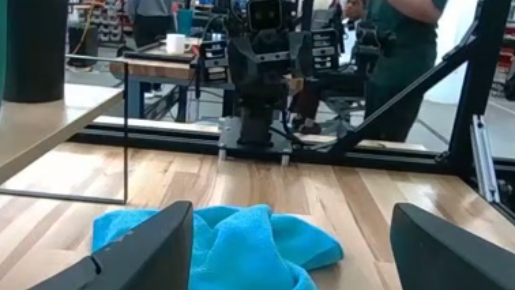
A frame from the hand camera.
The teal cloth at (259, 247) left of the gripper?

Yes.

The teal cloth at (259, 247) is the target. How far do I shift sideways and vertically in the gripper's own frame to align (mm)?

Left 12 mm, down 156 mm.

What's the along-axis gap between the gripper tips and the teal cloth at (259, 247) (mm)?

Approx. 233 mm.

